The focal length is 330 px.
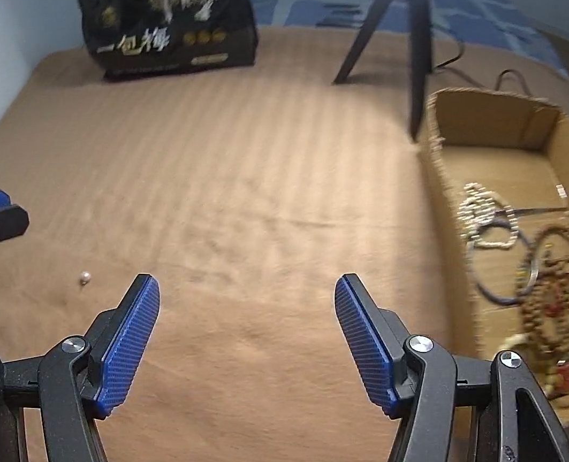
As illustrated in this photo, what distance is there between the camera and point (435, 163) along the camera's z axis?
210 mm

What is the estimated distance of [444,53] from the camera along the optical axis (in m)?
0.369

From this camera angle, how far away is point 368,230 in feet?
0.826

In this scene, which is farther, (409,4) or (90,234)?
(90,234)

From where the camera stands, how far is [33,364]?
0.063 metres

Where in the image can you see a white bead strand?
[482, 213]

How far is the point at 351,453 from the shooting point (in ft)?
0.565

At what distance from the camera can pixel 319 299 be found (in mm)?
228

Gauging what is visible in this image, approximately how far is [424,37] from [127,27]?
1.168 feet

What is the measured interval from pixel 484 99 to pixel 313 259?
206 mm

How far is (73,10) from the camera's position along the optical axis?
19.27 inches

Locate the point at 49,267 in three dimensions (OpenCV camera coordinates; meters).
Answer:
(-0.220, 0.041, 0.254)

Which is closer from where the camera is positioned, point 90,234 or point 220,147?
point 90,234

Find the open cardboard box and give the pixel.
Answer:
(452,181)

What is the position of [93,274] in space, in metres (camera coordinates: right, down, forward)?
(-0.162, 0.042, 0.248)

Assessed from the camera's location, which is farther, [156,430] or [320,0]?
[320,0]

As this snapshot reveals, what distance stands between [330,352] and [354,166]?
0.161m

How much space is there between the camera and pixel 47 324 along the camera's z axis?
225 millimetres

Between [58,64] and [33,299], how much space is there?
47.6 centimetres
